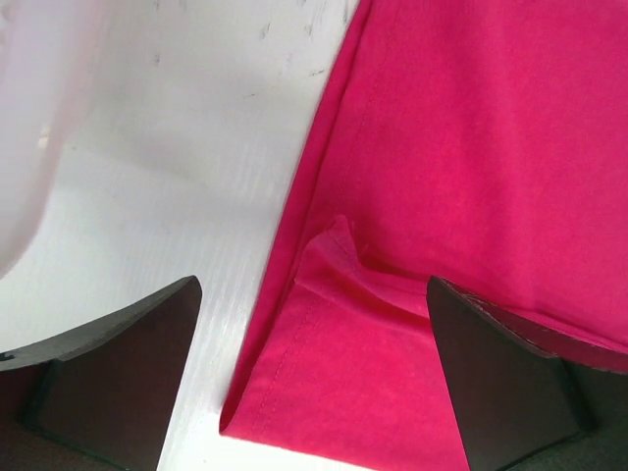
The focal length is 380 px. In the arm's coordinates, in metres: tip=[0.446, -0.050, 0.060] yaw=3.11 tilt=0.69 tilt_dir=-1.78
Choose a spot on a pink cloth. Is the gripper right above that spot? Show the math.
Pink cloth: at (463, 161)
Where the gripper would land: (302, 265)
Gap right in the image ~ 0.084 m
Gap up in the image ~ 0.048 m
Image right, in the arm's axes = (cos(yaw), sin(yaw)) = (cos(3.11), sin(3.11)) = (-1.000, 0.032)
Image up, in the arm's axes = (-sin(yaw), cos(yaw)) = (-0.032, -1.000)
Move = gap right * image right + gap up * image up = 0.084 * (-1.000, 0.032) + 0.048 * (-0.032, -1.000) = (-0.086, -0.045) m
Target = tip + move = (0.446, -0.050) + (-0.086, -0.045) = (0.360, -0.095) m
Distance to move = sqrt((-0.086)**2 + (-0.045)**2) = 0.097 m
Lined up (within 0.02 m)? 0.097 >= 0.02, so no
